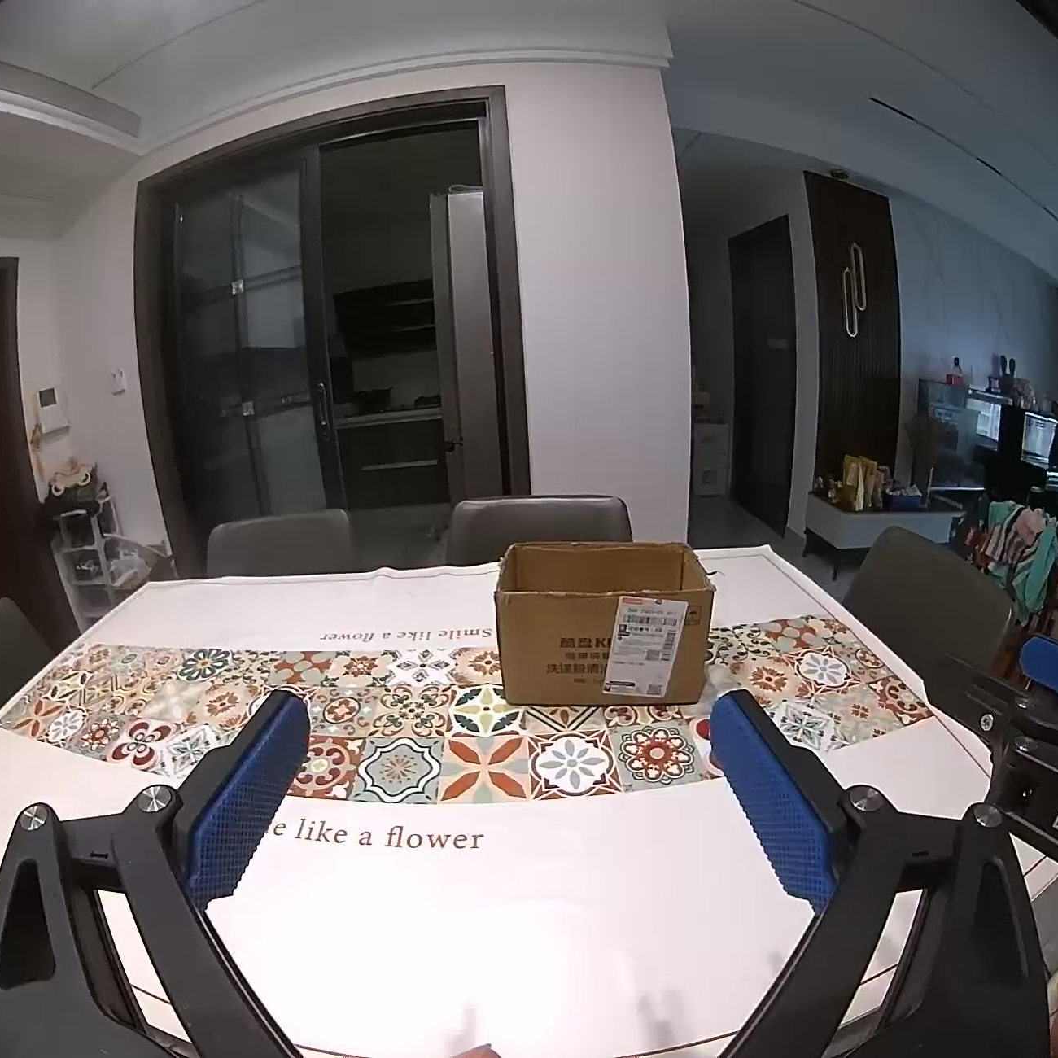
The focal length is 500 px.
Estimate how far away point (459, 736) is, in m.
0.529
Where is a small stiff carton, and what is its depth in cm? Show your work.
Pixel: (594, 622)
Endpoints: (496, 624), (710, 624)
Apparent size = 710 − 496 = 214 px
Actual size ≈ 23.0 cm
Distance = focal length × actual size ÷ apparent size = 500 × 23.0 ÷ 214 = 53.7 cm
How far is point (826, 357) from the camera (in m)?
2.215
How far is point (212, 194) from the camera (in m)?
1.384
